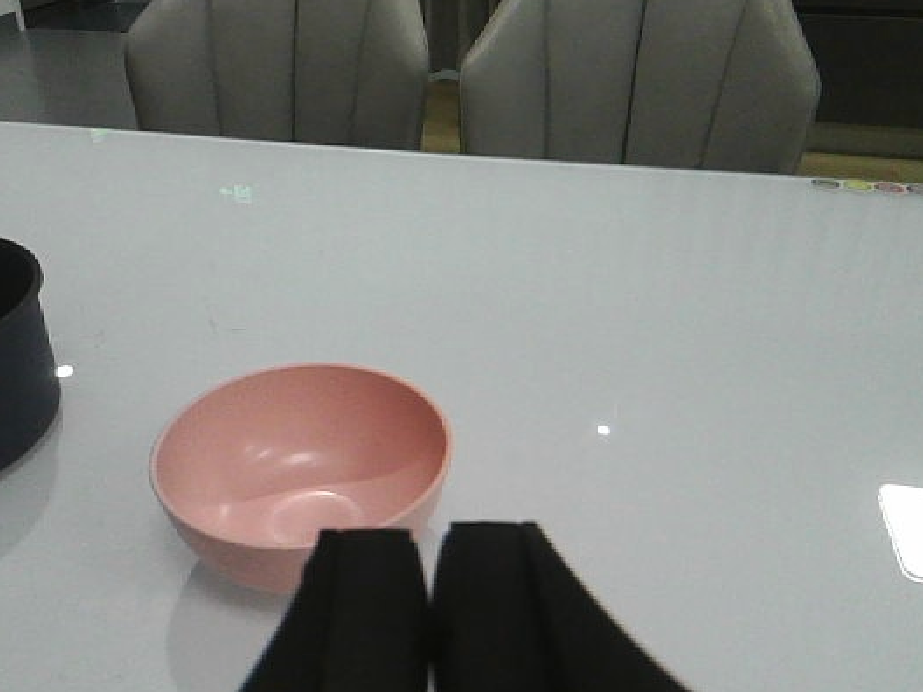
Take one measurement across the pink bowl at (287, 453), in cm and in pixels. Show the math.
True size ≈ 13.3 cm
Edges: (174, 525), (433, 406)
Apparent size = sqrt((433 - 174)^2 + (525 - 406)^2) = 285 px
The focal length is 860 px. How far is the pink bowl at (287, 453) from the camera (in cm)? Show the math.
Depth = focal length * true size / apparent size = 860 * 13.3 / 285 = 40.1 cm
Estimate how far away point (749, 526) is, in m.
0.424
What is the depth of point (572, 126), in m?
1.259
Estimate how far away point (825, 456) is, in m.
0.471
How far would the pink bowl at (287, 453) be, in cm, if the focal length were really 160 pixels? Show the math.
Depth = focal length * true size / apparent size = 160 * 13.3 / 285 = 7.5 cm
